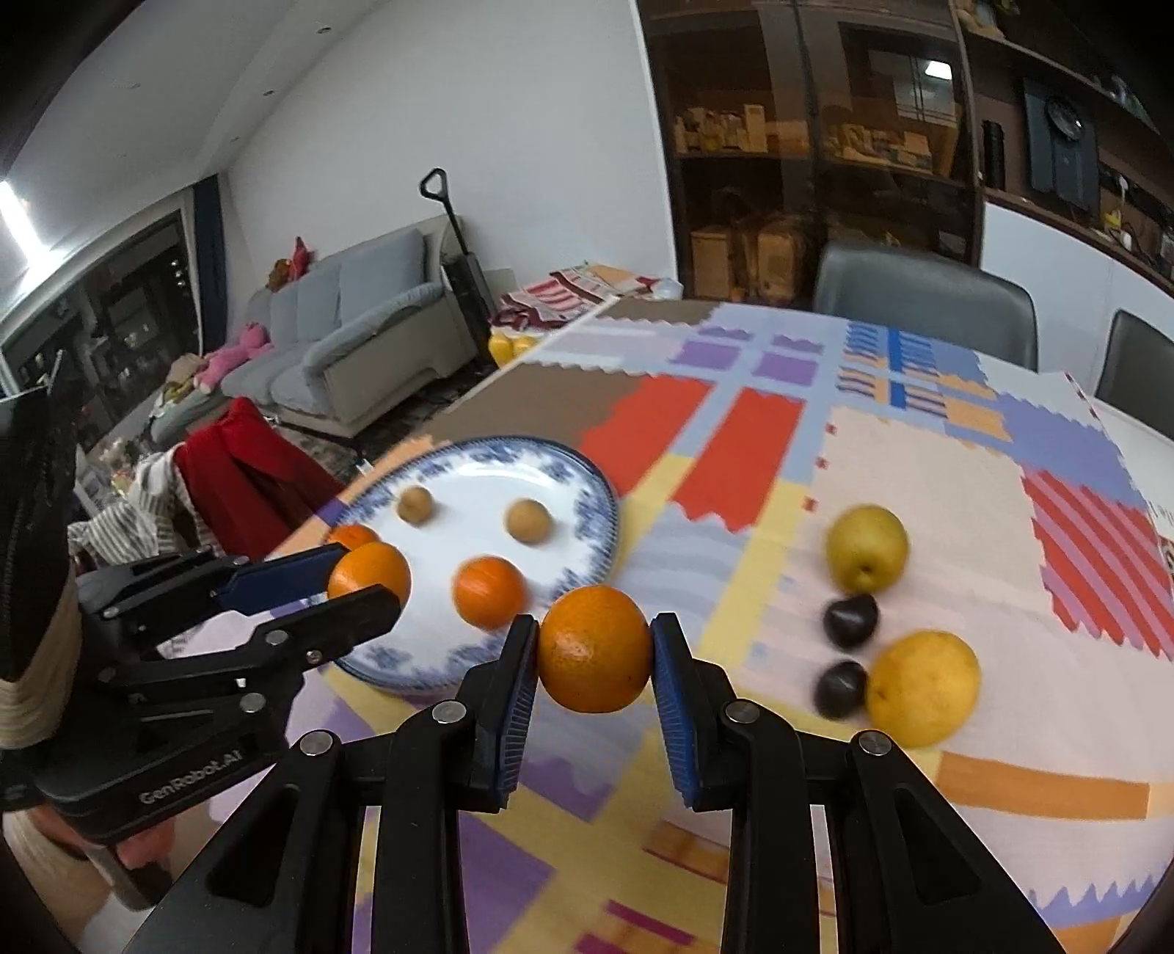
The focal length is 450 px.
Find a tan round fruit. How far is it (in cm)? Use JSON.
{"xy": [527, 521], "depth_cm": 26.5}
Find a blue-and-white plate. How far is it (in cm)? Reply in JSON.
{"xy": [475, 481], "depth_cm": 32.8}
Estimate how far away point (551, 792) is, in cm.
16.5
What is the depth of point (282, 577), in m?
0.143
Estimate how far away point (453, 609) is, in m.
0.243
